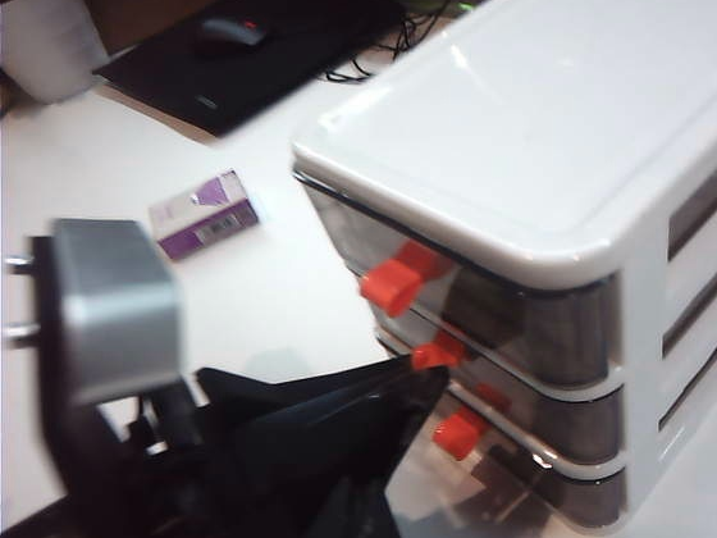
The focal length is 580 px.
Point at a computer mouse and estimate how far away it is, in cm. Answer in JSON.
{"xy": [220, 36], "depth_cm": 70.9}
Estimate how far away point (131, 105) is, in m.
0.737
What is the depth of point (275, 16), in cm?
76.9
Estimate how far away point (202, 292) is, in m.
0.424
